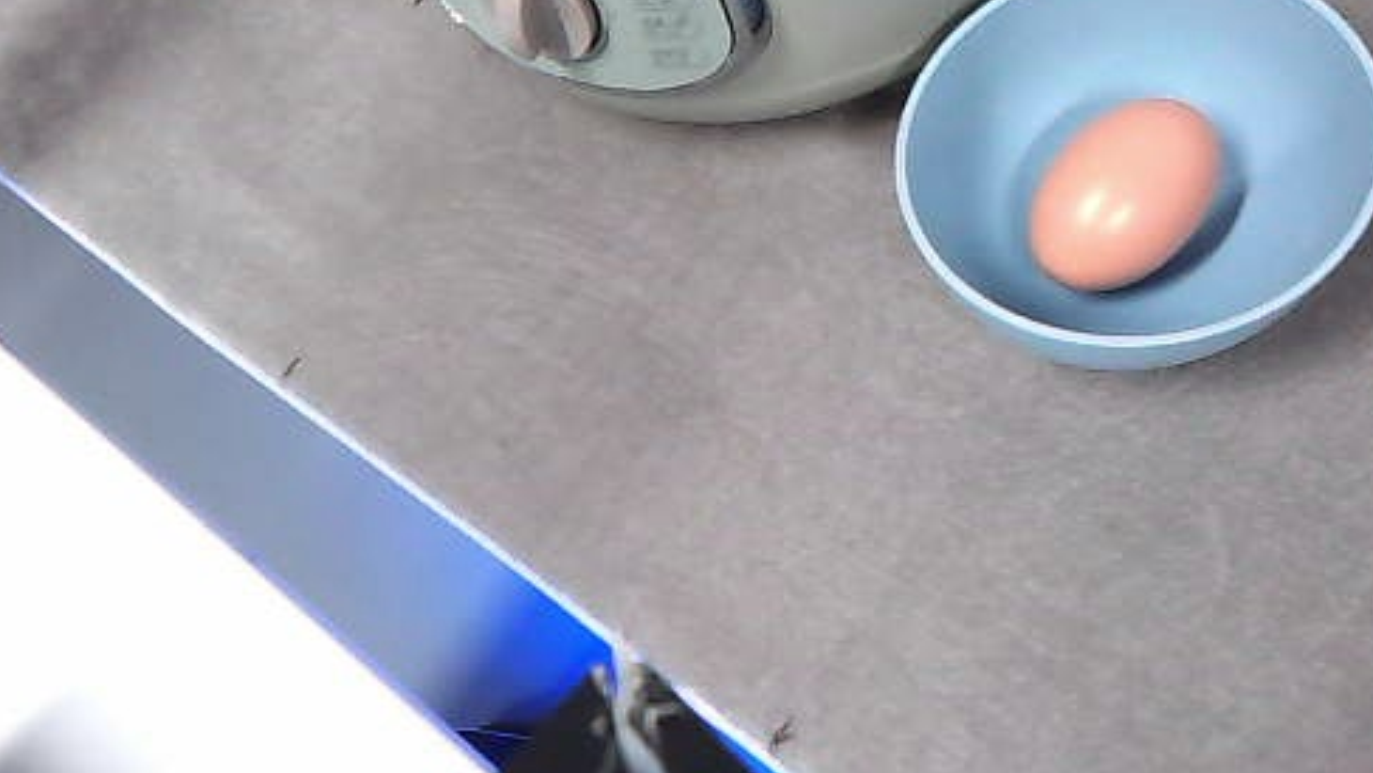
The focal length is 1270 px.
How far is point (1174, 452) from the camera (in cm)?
35.6
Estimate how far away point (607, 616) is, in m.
0.386
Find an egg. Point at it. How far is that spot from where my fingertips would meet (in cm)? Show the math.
Where the fingertips would meet: pixel (624, 701), depth ≈ 13.4 cm
Egg: pixel (1126, 193), depth ≈ 34.3 cm
Forward = object depth - fingertip depth = 34.3 - 13.4 = 20.9 cm
Right of the fingertips ≈ 13.5 cm
Down from the fingertips ≈ -9.7 cm
Straight-line distance = √(forward² + right² + down²) = √(20.9² + 13.5² + (-9.7)²) = 26.7 cm
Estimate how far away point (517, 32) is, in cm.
36.1
